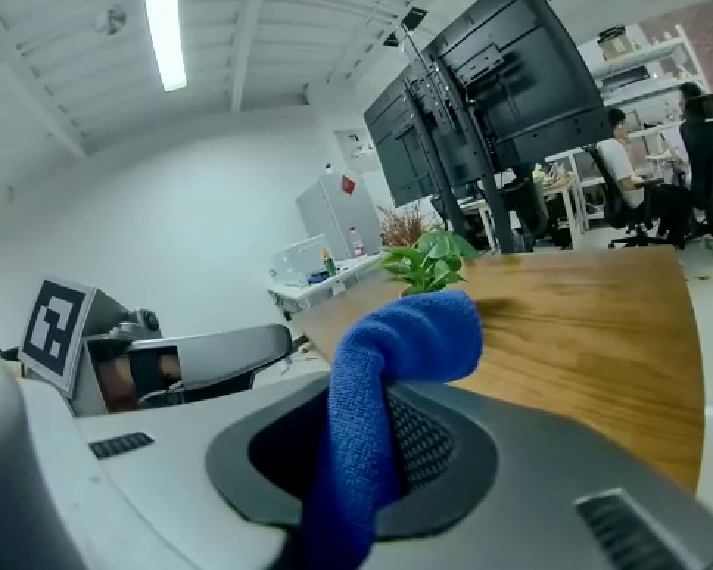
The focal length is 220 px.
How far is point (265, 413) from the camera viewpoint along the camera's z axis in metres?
0.068

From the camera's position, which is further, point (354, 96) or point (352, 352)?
point (354, 96)

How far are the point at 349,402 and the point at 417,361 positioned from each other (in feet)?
0.127

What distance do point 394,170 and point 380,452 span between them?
1397mm

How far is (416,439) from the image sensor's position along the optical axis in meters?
0.071

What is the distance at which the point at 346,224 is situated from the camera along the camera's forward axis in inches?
73.44

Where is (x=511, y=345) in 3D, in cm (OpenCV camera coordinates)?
(22.7, 9.3, 28.4)

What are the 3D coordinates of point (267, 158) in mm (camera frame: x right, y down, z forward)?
(-932, -1292, 1995)

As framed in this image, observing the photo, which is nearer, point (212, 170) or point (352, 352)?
point (352, 352)

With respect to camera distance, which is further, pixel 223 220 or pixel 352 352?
pixel 223 220

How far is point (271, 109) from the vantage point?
6.485 ft

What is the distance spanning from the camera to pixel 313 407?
0.083 meters

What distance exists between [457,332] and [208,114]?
9.523ft

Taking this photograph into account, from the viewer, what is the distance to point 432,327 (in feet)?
0.343

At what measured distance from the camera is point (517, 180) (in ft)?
4.519

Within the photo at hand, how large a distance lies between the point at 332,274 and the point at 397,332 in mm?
1173

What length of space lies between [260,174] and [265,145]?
356 millimetres

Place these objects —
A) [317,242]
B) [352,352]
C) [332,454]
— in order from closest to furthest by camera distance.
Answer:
[332,454]
[352,352]
[317,242]

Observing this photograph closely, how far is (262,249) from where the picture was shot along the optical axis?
2031mm

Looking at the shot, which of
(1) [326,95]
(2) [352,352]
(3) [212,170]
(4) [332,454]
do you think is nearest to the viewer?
(4) [332,454]

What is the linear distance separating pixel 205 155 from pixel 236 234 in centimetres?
89.4

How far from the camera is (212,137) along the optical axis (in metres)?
1.753

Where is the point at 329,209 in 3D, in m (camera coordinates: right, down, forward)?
(-0.234, -0.634, 1.805)
